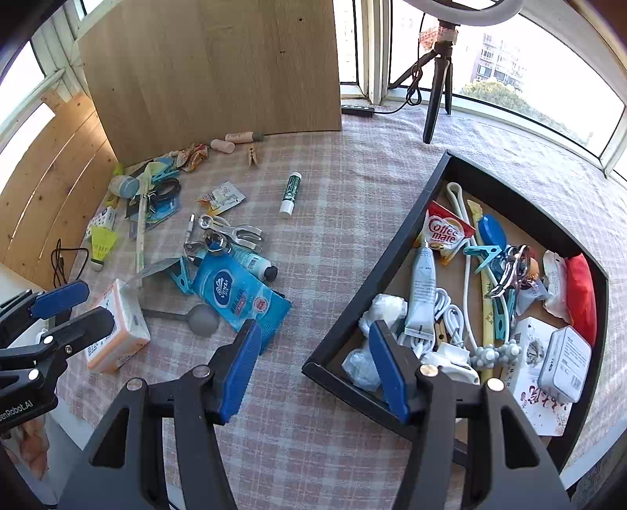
- pixel <198, 384> depth: 6.5 cm
- distance between pixel <473, 198> and pixel <226, 264>: 31.2 cm
- proximity winner pixel <485, 218> vs pixel <490, 124>: pixel <485, 218>
